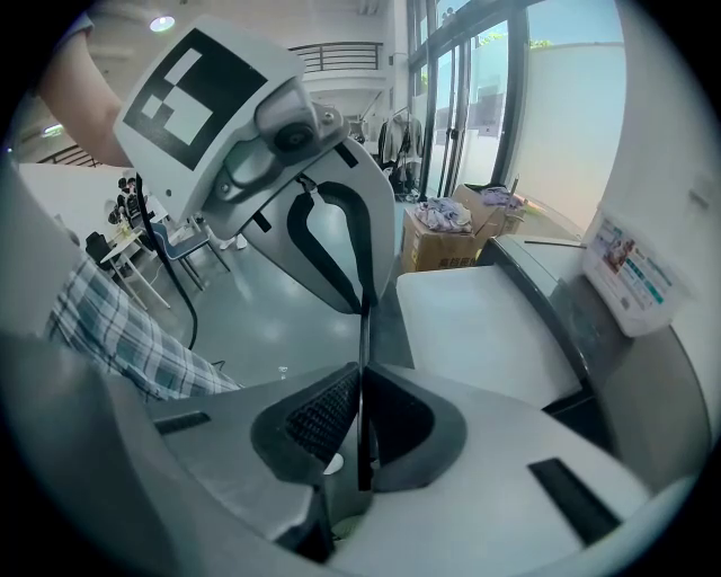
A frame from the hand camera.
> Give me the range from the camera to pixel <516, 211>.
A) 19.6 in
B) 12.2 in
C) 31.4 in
C
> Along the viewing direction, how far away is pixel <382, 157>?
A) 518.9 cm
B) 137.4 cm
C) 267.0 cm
C
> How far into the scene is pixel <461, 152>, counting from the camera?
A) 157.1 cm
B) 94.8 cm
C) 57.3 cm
A
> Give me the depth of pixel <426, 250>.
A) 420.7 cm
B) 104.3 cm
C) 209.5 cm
B
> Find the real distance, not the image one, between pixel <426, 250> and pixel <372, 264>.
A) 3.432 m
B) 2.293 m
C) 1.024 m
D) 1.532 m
C
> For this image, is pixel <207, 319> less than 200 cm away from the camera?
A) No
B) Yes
B
